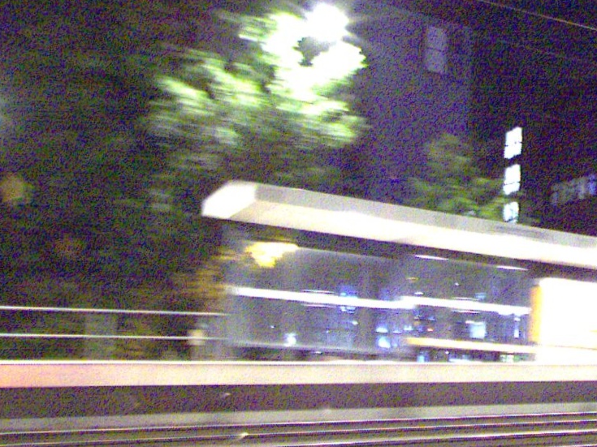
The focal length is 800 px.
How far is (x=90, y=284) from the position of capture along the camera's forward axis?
32703 millimetres

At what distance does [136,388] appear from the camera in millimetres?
14227

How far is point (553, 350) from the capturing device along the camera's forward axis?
18640 mm

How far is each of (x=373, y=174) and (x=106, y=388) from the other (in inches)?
1280

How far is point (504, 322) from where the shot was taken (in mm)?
63804

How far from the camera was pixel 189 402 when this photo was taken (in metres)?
14.4

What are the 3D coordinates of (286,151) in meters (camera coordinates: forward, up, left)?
(25.78, 2.10, 0.27)

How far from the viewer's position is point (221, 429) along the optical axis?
1163 centimetres

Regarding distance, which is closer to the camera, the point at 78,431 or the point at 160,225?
the point at 78,431

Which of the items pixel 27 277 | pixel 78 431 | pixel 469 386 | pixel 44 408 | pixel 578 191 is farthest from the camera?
pixel 578 191

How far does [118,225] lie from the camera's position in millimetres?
26449

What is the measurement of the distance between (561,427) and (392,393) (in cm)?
498

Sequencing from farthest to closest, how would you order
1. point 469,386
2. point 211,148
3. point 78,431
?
point 211,148
point 469,386
point 78,431

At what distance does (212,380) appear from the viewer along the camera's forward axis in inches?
577

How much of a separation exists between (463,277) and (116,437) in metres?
23.5

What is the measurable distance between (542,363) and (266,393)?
226 inches

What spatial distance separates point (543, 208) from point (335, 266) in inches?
972

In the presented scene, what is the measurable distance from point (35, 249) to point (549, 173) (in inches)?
1819

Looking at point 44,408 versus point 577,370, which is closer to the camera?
point 44,408

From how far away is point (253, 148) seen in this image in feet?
79.9

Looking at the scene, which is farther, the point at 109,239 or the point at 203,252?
the point at 109,239

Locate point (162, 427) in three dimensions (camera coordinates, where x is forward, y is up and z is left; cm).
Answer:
(1287, -308, 209)

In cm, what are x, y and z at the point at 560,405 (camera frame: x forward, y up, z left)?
(1528, -348, -525)
